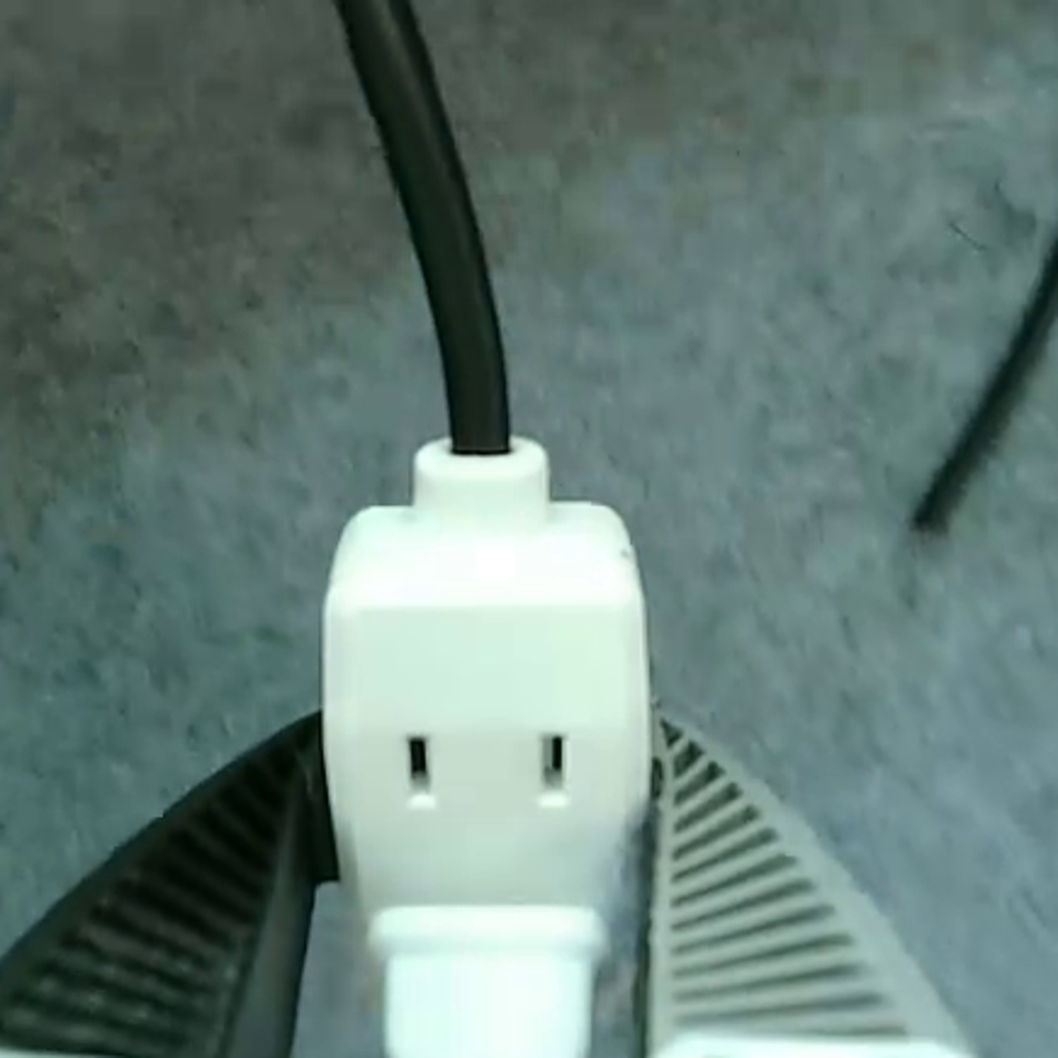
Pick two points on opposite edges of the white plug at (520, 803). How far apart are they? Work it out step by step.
True span ~ 3.3 cm
Endpoints: (331, 803), (643, 803)
Span in the image = 643 - 331 = 312 px
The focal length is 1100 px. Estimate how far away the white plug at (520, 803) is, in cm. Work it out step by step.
Depth = focal length * true span / span in the image = 1100 * 3.3 / 312 = 11.6 cm
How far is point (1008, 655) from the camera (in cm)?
19.4
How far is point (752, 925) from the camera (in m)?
0.094
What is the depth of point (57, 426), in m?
0.221
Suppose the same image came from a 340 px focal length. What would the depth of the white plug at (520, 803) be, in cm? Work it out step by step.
Depth = focal length * true span / span in the image = 340 * 3.3 / 312 = 3.6 cm
